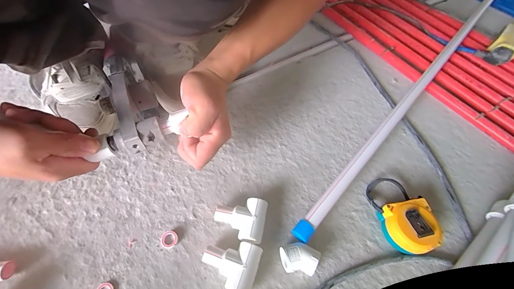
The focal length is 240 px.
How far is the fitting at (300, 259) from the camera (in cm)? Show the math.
Edges: (279, 255), (320, 255)
Real span ≈ 5.1 cm
Span in the image = 320 - 279 = 41 px
Distance from the camera = focal length × real span / span in the image = 240 × 5.1 / 41 = 29.9 cm
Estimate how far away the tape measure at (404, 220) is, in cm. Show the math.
Edges: (385, 177), (423, 254)
Real span ≈ 11.7 cm
Span in the image = √((423 - 385)² + (254 - 177)²) = 86 px
Distance from the camera = focal length × real span / span in the image = 240 × 11.7 / 86 = 32.7 cm
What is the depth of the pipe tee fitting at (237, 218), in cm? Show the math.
Edges: (213, 217), (265, 217)
Real span ≈ 6.9 cm
Span in the image = 265 - 213 = 52 px
Distance from the camera = focal length × real span / span in the image = 240 × 6.9 / 52 = 31.8 cm
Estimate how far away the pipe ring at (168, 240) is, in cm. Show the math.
Edges: (169, 230), (169, 249)
Real span ≈ 2.5 cm
Span in the image = 249 - 230 = 19 px
Distance from the camera = focal length × real span / span in the image = 240 × 2.5 / 19 = 31.6 cm
